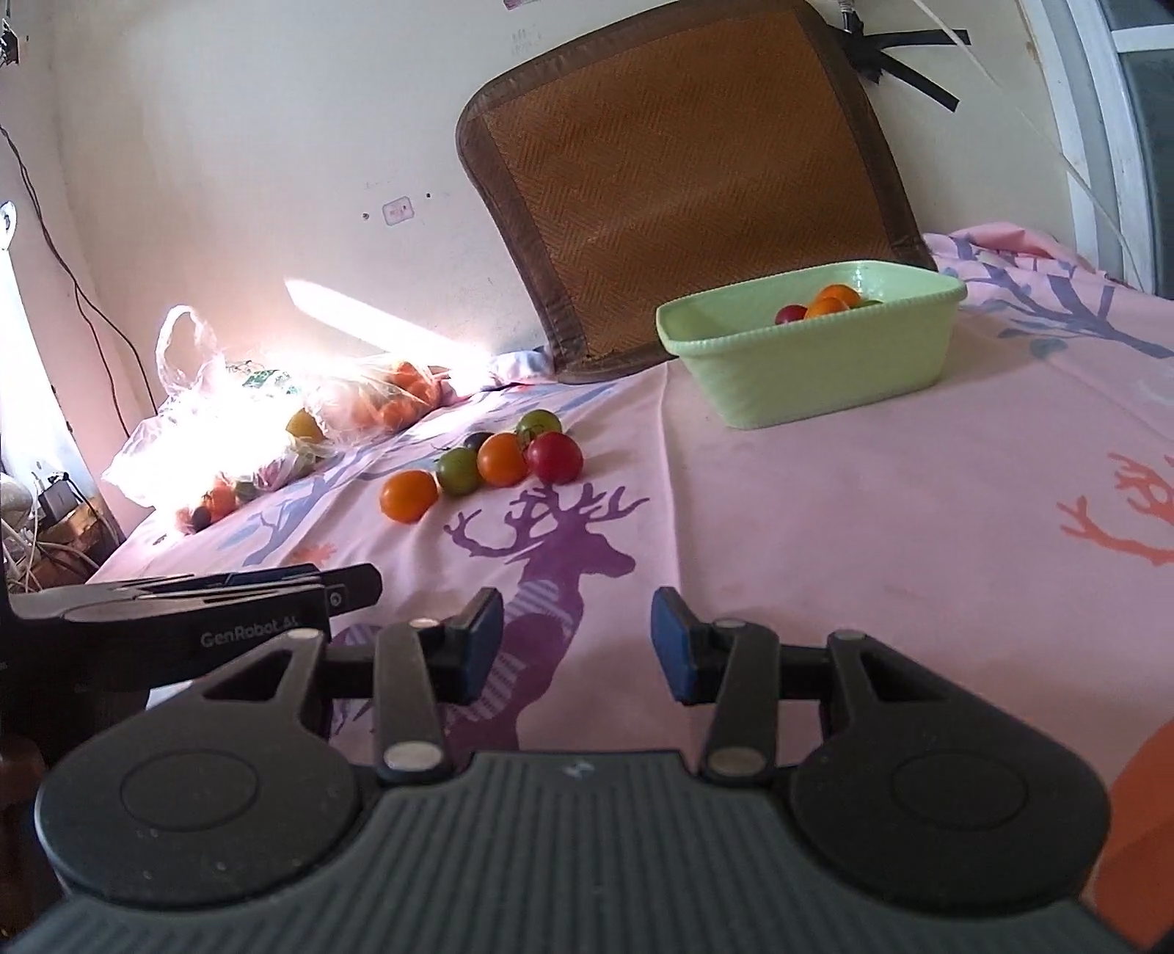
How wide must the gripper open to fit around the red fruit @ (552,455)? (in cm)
I'd say 2.8 centimetres.
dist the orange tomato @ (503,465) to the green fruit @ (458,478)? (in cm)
3.0 centimetres or so.
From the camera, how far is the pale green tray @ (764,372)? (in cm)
24.8 centimetres.
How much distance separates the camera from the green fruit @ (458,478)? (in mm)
Estimated at 311 millimetres.
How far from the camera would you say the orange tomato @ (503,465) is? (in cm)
The depth is 30.2 centimetres.
